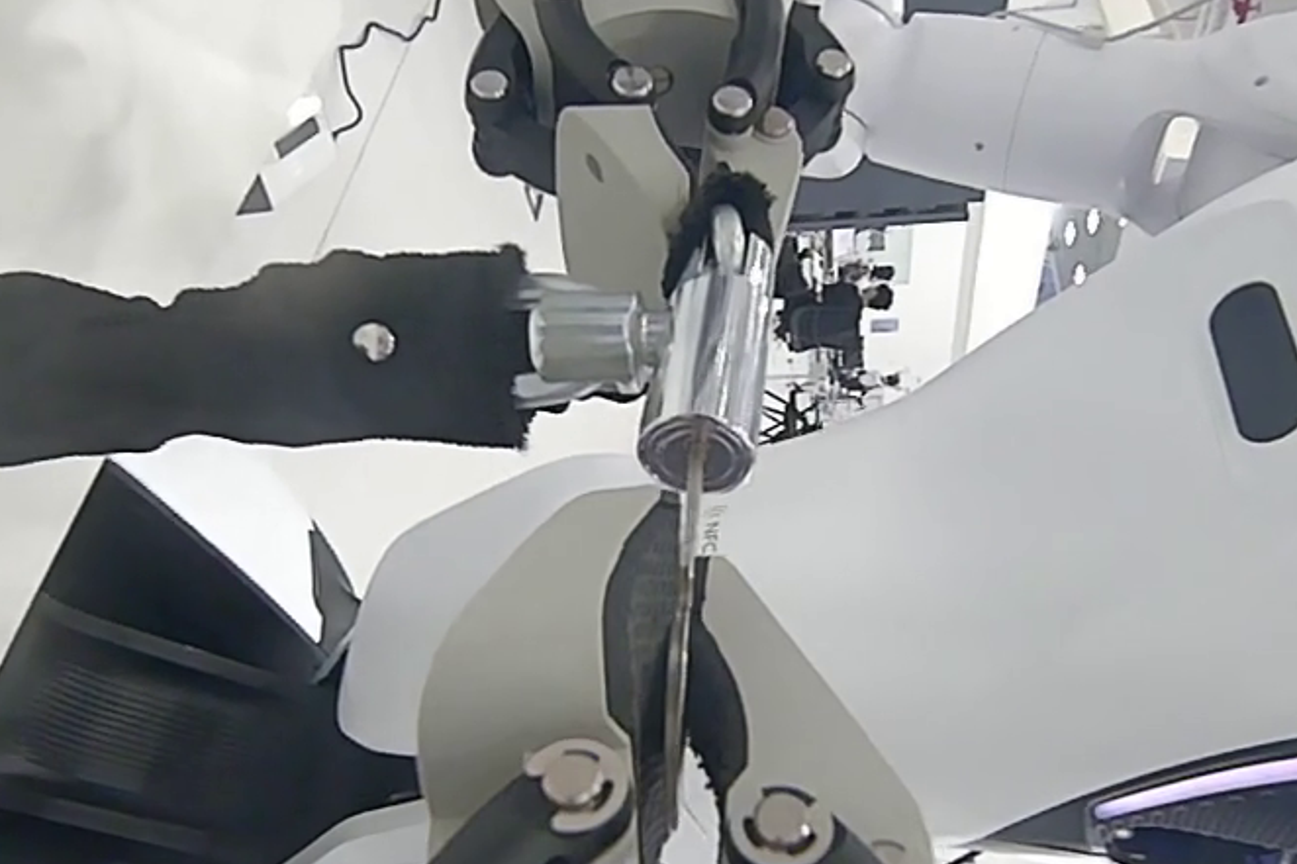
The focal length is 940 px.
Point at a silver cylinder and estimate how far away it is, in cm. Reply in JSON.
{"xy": [708, 386], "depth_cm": 14.6}
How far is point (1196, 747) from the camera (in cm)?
30.0
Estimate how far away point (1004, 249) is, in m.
5.099
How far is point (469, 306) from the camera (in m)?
0.153
